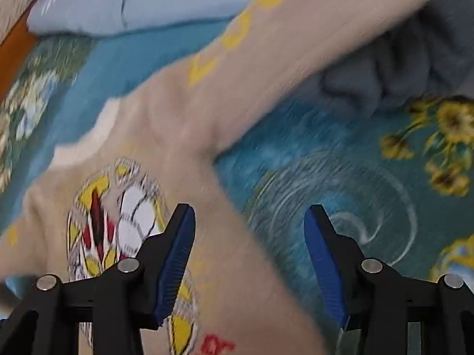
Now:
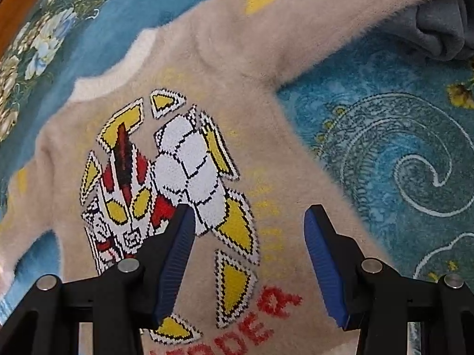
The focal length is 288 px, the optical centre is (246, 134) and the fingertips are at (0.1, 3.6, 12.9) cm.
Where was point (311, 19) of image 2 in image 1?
[232, 94]
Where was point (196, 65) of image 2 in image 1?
[148, 136]
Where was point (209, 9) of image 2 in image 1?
[159, 82]
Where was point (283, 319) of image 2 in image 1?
out of view
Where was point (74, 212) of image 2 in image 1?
[61, 266]
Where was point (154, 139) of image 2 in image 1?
[117, 203]
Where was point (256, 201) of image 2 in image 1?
[192, 261]
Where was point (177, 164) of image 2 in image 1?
[134, 227]
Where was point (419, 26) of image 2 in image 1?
[326, 90]
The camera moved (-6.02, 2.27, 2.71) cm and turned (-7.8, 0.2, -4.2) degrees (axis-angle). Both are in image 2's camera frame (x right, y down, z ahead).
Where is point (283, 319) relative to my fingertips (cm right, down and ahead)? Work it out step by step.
Same point in image 1: out of view, so can't triangulate
Depth ≈ 17.5 cm
Right of the camera ≈ 2.7 cm
Down from the camera ≈ 13.3 cm
Offset = (right, down, depth) - fingertips = (2.7, 13.3, 17.5) - (0.1, 3.6, 12.9) = (2.6, 9.7, 4.6) cm
If I closed now, would that point be between the fingertips? no
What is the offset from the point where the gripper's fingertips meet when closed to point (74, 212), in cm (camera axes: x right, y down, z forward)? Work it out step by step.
Same point in image 1: (61, 266)
Lens distortion: too large to triangulate
Depth ≈ 28.1 cm
Right of the camera ≈ -19.9 cm
Down from the camera ≈ 9.0 cm
Offset = (right, down, depth) - fingertips = (-19.9, 9.0, 28.1) - (0.1, 3.6, 12.9) = (-20.0, 5.4, 15.2) cm
If I closed now, would that point be between the fingertips? no
